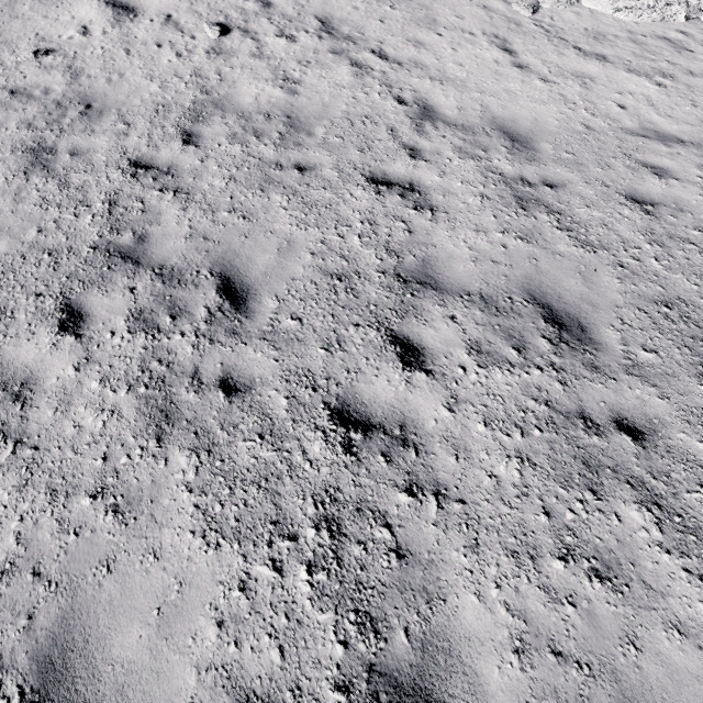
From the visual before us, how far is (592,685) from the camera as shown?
8.14ft

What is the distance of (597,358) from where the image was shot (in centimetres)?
397

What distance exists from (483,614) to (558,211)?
541 centimetres

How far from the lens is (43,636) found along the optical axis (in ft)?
8.77

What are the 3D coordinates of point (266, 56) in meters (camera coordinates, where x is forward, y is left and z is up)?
(7.97, 1.93, 6.69)

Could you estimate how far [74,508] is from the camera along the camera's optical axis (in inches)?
124

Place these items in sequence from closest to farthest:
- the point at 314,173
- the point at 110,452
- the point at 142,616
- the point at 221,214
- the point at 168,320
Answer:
the point at 142,616 < the point at 110,452 < the point at 168,320 < the point at 221,214 < the point at 314,173

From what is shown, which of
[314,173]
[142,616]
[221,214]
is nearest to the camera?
[142,616]

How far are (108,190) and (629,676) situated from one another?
839 centimetres

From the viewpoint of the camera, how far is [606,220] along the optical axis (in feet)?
17.3

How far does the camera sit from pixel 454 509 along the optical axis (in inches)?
123

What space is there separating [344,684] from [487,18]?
13083 millimetres

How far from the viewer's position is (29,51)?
7.93 meters

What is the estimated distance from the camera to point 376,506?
3.15 m

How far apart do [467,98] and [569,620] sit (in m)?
8.53

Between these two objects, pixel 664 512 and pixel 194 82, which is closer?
pixel 664 512

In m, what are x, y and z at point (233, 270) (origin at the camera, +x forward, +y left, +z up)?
(4.77, 1.60, 1.10)

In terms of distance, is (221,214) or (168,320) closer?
(168,320)

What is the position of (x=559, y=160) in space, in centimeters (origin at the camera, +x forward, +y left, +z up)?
(610, -361, 331)

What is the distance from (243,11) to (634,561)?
13107 mm

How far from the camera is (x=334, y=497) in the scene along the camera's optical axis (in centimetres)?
320

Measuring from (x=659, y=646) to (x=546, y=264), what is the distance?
4.06 metres

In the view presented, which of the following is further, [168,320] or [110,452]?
[168,320]
